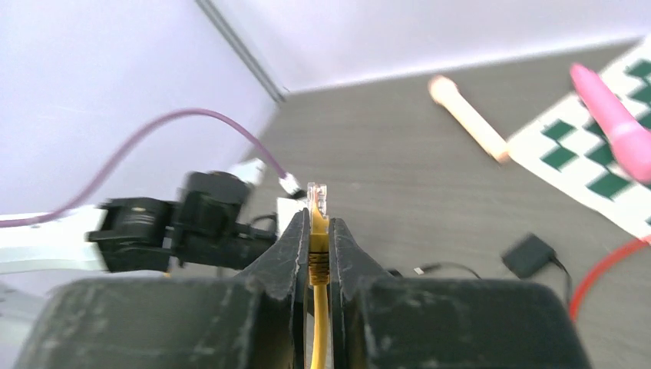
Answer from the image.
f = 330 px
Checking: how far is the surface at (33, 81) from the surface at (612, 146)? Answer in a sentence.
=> The surface at (33, 81) and the surface at (612, 146) are 96 centimeters apart.
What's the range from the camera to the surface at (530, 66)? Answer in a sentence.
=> In camera coordinates, the surface at (530, 66) has a depth of 58 centimeters.
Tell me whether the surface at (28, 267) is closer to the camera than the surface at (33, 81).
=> yes
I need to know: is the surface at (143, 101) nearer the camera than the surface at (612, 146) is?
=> no
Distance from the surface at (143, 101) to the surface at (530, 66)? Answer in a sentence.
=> A straight line from the surface at (530, 66) to the surface at (143, 101) would be 82 centimeters long.
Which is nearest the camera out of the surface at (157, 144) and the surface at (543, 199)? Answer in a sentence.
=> Of the two, the surface at (157, 144) and the surface at (543, 199), the one nearest the camera is the surface at (543, 199).
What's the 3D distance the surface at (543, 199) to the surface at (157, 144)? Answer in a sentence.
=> distance from the surface at (543, 199) to the surface at (157, 144) is roughly 82 centimeters
